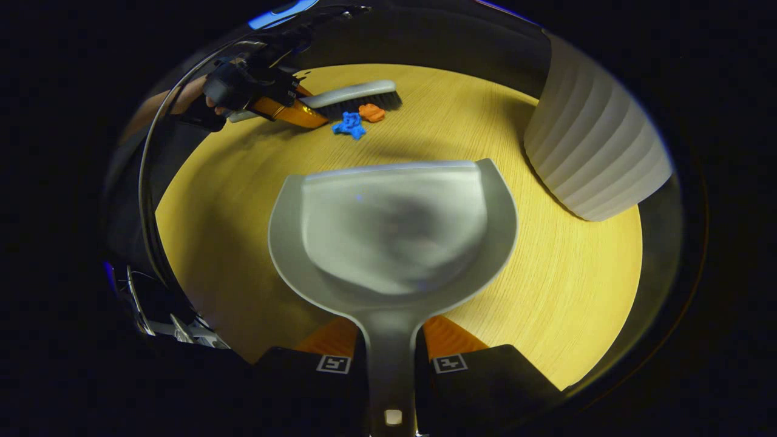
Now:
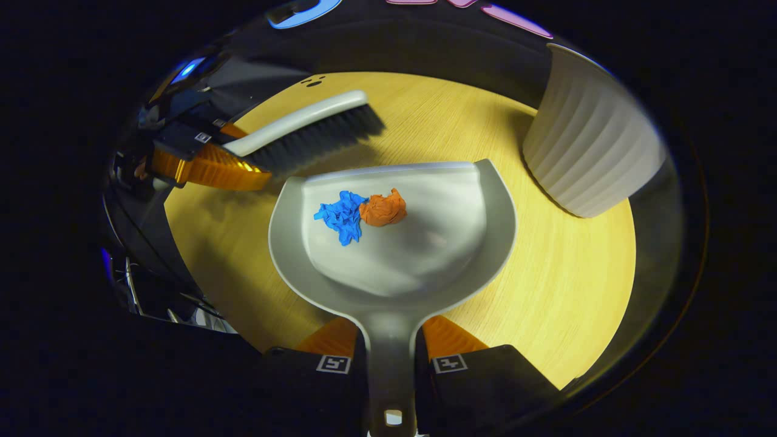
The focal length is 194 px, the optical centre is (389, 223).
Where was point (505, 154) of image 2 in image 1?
[504, 147]
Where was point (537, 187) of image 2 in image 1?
[541, 186]
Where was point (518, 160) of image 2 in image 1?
[518, 155]
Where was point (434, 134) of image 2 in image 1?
[423, 127]
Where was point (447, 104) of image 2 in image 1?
[437, 94]
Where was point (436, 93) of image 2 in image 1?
[426, 82]
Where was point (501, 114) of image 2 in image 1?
[498, 103]
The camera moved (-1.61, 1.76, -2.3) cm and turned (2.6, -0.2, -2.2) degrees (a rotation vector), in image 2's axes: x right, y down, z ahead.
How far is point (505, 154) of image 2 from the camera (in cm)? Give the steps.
In image 1: (504, 147)
Lens distortion: too large to triangulate
Estimated depth ≈ 22.3 cm
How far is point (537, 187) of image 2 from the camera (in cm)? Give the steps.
In image 1: (541, 186)
Lens distortion: too large to triangulate
Estimated depth ≈ 19.7 cm
